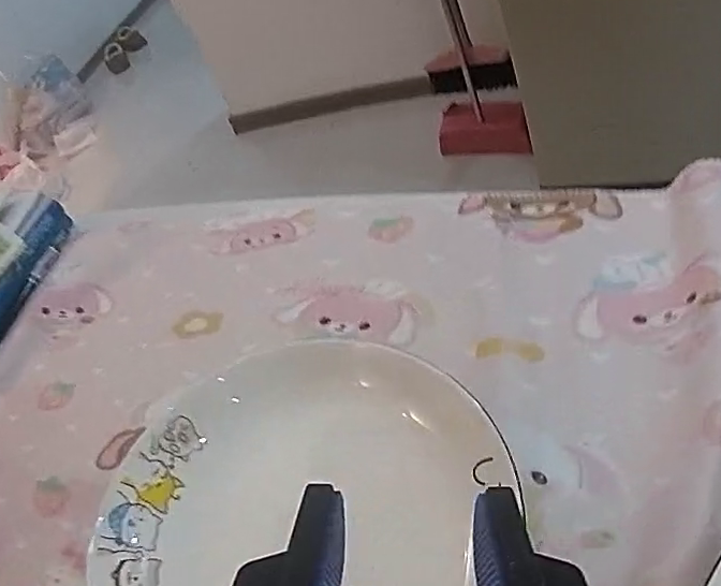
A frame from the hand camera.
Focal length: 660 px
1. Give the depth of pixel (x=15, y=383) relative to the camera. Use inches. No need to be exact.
Maybe 17 inches.
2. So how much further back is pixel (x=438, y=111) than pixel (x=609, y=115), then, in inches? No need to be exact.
by 21 inches
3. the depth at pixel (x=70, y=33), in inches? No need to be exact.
It's 111 inches away.
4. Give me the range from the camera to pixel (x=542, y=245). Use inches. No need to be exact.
Pixel (x=542, y=245) sits about 14 inches away.
